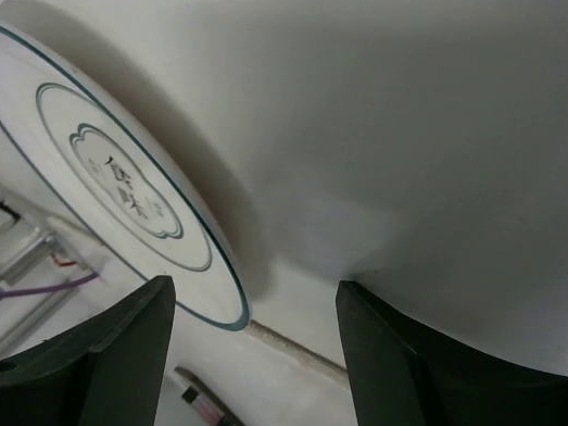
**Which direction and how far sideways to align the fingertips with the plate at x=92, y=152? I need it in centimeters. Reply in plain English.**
That's 7.7 centimeters left.

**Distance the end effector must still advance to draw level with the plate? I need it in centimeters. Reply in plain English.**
Roughly 8.0 centimeters.

